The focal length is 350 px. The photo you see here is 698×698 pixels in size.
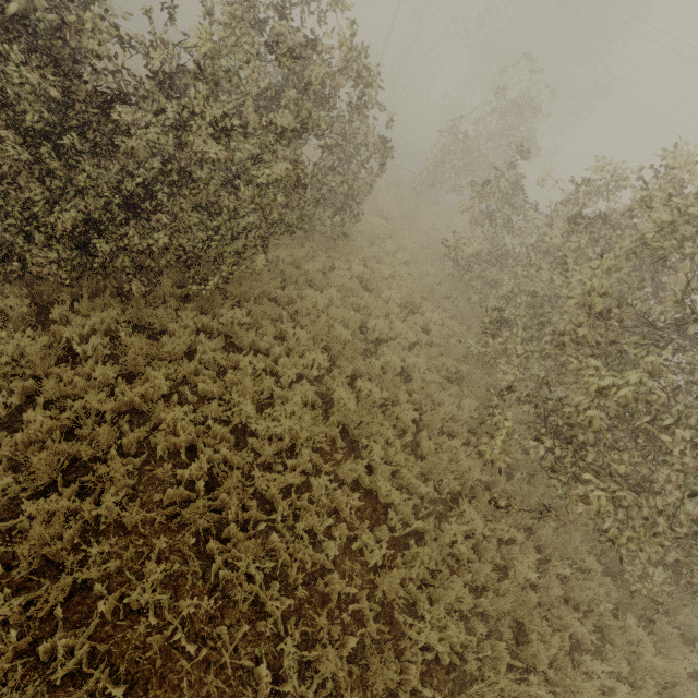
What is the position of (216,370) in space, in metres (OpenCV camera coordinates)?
(-2.48, 0.40, 6.54)

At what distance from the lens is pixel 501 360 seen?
7.57 m

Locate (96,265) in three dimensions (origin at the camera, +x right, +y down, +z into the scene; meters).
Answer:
(-4.07, -1.35, 5.63)

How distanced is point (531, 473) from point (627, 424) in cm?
295

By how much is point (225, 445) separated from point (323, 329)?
339cm

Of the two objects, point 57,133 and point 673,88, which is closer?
point 57,133

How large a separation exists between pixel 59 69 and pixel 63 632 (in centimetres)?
779

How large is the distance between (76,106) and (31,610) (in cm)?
621

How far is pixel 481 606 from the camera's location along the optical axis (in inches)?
205

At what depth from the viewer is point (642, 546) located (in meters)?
4.45

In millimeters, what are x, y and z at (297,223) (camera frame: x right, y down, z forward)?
(-1160, -2820, 7812)

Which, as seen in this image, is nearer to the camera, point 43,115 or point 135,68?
point 43,115

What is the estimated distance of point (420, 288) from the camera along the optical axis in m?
10.2

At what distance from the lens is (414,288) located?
34.4 ft

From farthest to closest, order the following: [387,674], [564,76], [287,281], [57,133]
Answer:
[564,76], [287,281], [57,133], [387,674]

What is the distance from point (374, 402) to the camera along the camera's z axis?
7.27 meters

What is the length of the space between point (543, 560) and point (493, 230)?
748 cm

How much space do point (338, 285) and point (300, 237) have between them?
2385mm

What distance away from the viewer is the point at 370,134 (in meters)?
7.23

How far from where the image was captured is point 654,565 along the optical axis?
5.72 meters

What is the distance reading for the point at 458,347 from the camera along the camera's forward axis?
29.5ft

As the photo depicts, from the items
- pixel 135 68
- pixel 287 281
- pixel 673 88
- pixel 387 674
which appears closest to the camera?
pixel 387 674

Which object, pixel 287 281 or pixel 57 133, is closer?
pixel 57 133
